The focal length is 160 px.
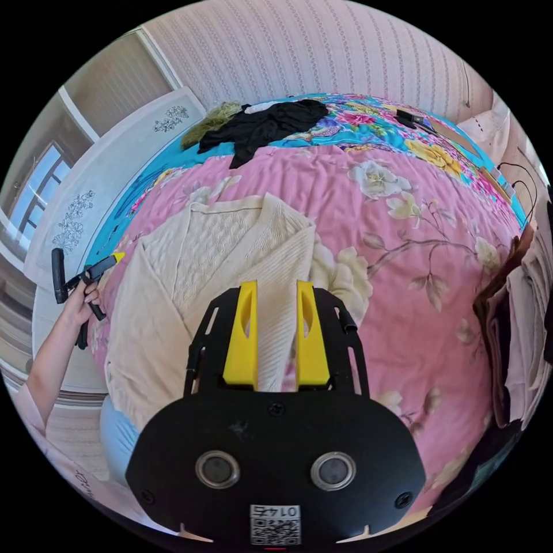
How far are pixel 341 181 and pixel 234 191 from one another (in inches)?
10.87

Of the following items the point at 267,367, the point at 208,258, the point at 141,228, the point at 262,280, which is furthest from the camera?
the point at 141,228

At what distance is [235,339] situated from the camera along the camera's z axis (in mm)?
74

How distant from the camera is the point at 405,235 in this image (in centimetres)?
23.4

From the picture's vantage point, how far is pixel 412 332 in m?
0.188

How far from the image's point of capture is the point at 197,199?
0.437 metres

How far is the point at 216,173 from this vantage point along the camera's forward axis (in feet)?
1.532

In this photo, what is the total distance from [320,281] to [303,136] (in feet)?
1.925

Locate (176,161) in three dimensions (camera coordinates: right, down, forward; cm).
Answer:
(-66.4, -79.1, 76.6)

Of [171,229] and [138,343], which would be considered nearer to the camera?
[138,343]

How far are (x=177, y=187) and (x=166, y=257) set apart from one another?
1.178 feet

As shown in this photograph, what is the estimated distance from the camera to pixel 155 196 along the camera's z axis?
22.56 inches

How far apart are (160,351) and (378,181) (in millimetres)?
607

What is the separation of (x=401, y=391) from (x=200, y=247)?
482 millimetres

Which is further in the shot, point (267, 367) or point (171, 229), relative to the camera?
point (171, 229)

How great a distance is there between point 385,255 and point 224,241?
1.068ft

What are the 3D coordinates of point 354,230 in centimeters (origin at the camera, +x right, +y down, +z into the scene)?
(14.3, -9.5, 27.1)

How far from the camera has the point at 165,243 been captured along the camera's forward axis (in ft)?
1.306

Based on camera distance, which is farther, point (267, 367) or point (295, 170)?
point (295, 170)

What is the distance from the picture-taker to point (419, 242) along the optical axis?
0.727ft

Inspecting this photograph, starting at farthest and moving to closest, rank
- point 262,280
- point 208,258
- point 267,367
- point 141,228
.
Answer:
point 141,228, point 208,258, point 262,280, point 267,367

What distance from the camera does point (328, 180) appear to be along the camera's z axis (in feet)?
1.043

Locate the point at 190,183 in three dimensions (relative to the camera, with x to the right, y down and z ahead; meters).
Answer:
(-0.322, -0.363, 0.484)
